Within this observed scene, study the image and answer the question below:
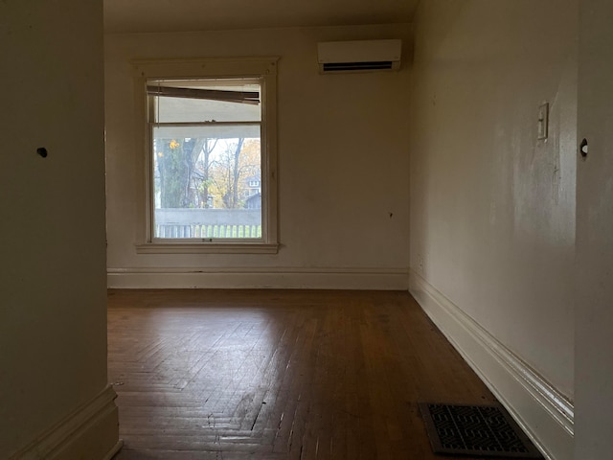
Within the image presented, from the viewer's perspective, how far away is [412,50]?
4.08 metres

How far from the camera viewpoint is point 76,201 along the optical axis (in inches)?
43.8

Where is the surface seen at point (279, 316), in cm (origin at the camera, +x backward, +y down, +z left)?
(-309, 66, 21)

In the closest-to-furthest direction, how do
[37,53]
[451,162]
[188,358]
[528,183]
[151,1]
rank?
[37,53], [528,183], [188,358], [451,162], [151,1]

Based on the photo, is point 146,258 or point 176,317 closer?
point 176,317

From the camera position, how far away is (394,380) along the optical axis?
73.2 inches

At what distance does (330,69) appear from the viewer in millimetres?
4117

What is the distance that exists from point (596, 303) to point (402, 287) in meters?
3.59

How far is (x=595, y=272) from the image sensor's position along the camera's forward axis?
2.20 ft

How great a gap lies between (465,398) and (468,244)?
831mm

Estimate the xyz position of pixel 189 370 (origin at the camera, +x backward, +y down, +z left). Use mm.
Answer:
(-2002, 695, 581)

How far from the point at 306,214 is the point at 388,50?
180 cm

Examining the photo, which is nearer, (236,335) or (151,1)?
(236,335)

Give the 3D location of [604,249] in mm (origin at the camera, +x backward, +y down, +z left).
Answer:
(-643, 31, -474)

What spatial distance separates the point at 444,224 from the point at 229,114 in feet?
8.92

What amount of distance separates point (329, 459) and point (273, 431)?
24 cm

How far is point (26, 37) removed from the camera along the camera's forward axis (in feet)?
3.09

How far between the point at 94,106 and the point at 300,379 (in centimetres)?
138

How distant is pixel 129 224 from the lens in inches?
175

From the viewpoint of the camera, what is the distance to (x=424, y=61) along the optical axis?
3447mm

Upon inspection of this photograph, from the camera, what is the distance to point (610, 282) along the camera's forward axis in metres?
0.63

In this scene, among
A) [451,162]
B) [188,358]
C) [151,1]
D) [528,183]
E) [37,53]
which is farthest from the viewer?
[151,1]
